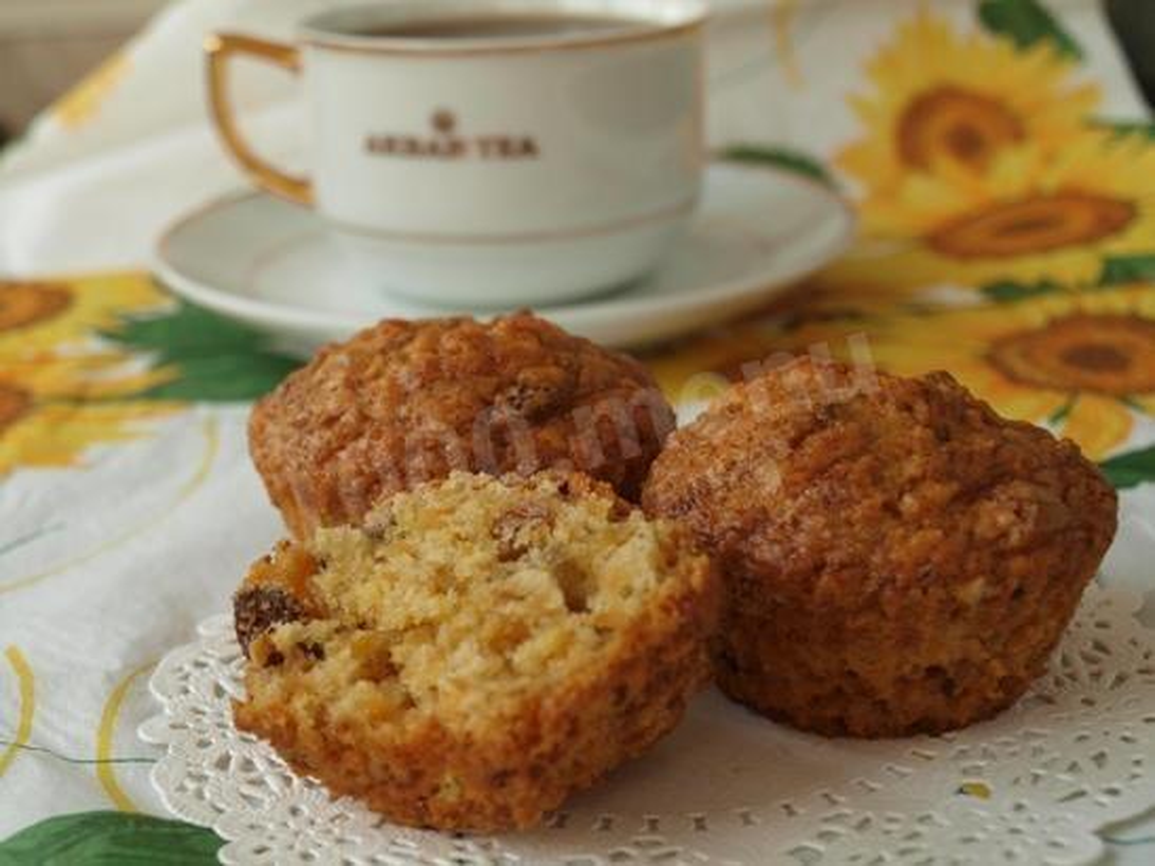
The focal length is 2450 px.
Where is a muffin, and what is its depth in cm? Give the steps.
Pixel: (476, 647)
Endpoints: (248, 685), (716, 605)
Apparent size = √((716 - 248)² + (685 - 605)²) = 475 px
Actual size ≈ 6.7 cm
Distance = focal length × actual size / apparent size = 2450 × 6.7 / 475 = 34.6 cm
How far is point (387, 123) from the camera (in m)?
0.493
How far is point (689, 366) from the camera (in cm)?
50.2
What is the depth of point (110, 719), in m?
0.371
